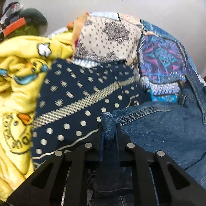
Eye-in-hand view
(1) What depth does the camera see the denim jacket at (173, 131) at? I need it in millimetres. A rough figure will do.
Solution: 121
(2) the point at (81, 65) further from lens than the point at (70, 98)
Write 1 for yes and 0 for no.
Solution: 1
(3) Relative to the camera, is the point at (174, 75) farther off than the point at (63, 82)? Write 1 for yes and 0 for no.
Solution: 1
(4) Which has the lower depth value, the point at (71, 121) or the point at (104, 32)?
Solution: point at (71, 121)
(5) How much is the distance from the point at (104, 32) to the denim jacket at (173, 131)? I need it in millimetres. A rough figure will do.
Solution: 326
